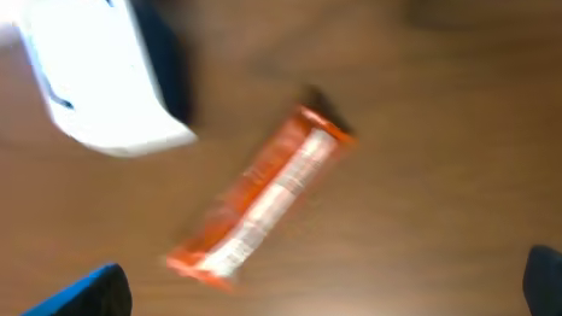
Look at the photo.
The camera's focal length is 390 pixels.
the brown wooden desk located at [479, 111] depth value - 28.7 cm.
the white box-shaped barcode scanner located at [104, 63] range from camera - 30.0 cm.
the long orange foil-wrapped snack bar located at [261, 202] distance from lens - 33.5 cm.
